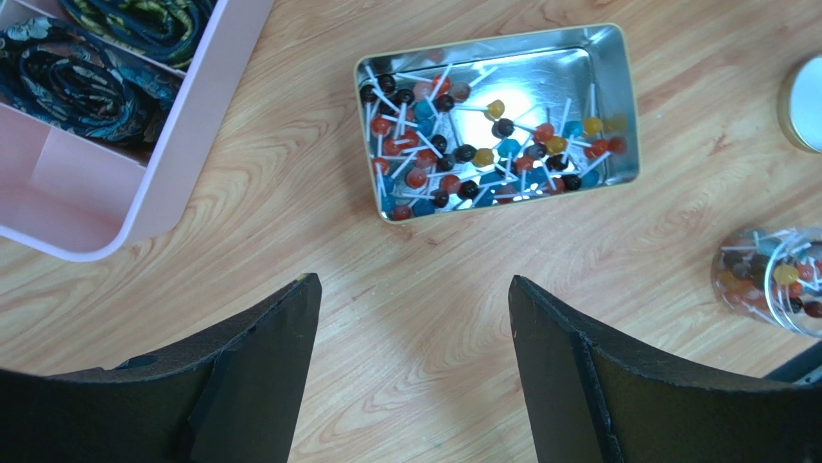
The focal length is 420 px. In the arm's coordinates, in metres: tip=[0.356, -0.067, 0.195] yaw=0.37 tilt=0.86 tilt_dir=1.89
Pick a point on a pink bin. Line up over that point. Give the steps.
Pink bin: at (90, 201)
Going straight down, the gripper lands at: (401, 254)
Error right in the image ≈ -0.232 m
Error up in the image ≈ 0.038 m
Image right, in the arm's axes = (cos(yaw), sin(yaw)) = (cos(0.37), sin(0.37)) = (0.932, 0.362)
Image up, in the arm's axes = (-sin(yaw), cos(yaw)) = (-0.362, 0.932)
Move = error right * image right + error up * image up = -0.232 * (0.932, 0.362) + 0.038 * (-0.362, 0.932) = (-0.230, -0.049) m
New position = tip + move = (0.356, -0.067) + (-0.230, -0.049) = (0.126, -0.116) m
Distance to move = sqrt((-0.230)^2 + (-0.049)^2) = 0.235 m
Lined up before moving (within 0.02 m)? 0.235 >= 0.02, so no
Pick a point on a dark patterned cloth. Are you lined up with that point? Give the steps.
Dark patterned cloth: at (75, 82)
Going straight down, the gripper lands at: (401, 254)
Error right in the image ≈ -0.210 m
Error up in the image ≈ 0.111 m
Image right, in the arm's axes = (cos(yaw), sin(yaw)) = (cos(0.37), sin(0.37)) = (0.932, 0.362)
Image up, in the arm's axes = (-sin(yaw), cos(yaw)) = (-0.362, 0.932)
Move = error right * image right + error up * image up = -0.210 * (0.932, 0.362) + 0.111 * (-0.362, 0.932) = (-0.236, 0.027) m
New position = tip + move = (0.356, -0.067) + (-0.236, 0.027) = (0.120, -0.040) m
Distance to move = sqrt((-0.236)^2 + 0.027^2) = 0.238 m
Lined up (within 0.02 m)? 0.238 >= 0.02, so no
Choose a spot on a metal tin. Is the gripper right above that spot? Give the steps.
Metal tin: at (800, 90)
Going straight down, the gripper lands at: (401, 254)
Error right in the image ≈ 0.337 m
Error up in the image ≈ 0.142 m
Image right, in the arm's axes = (cos(yaw), sin(yaw)) = (cos(0.37), sin(0.37)) = (0.932, 0.362)
Image up, in the arm's axes = (-sin(yaw), cos(yaw)) = (-0.362, 0.932)
Move = error right * image right + error up * image up = 0.337 * (0.932, 0.362) + 0.142 * (-0.362, 0.932) = (0.263, 0.254) m
New position = tip + move = (0.356, -0.067) + (0.263, 0.254) = (0.619, 0.187) m
Distance to move = sqrt(0.263^2 + 0.254^2) = 0.366 m
Lined up (within 0.02 m)? 0.366 >= 0.02, so no
